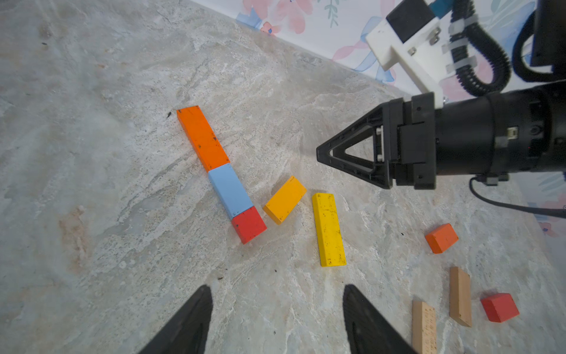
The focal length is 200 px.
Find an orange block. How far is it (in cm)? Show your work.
Position in the image: (211, 154)
Edge pixels: (185, 108), (218, 166)
Apparent size = √((218 − 185)² + (166 − 108)²) = 67 px
Physical size ≈ 8.7 cm
Depth = focal length × physical size ÷ apparent size = 200 × 8.7 ÷ 67 = 26.0 cm
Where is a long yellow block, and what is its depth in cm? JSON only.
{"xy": [331, 247], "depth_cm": 25.1}
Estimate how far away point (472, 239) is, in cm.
38.2
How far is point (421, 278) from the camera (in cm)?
30.3
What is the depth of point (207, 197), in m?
0.236
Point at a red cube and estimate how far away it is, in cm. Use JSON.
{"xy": [500, 306], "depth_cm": 31.8}
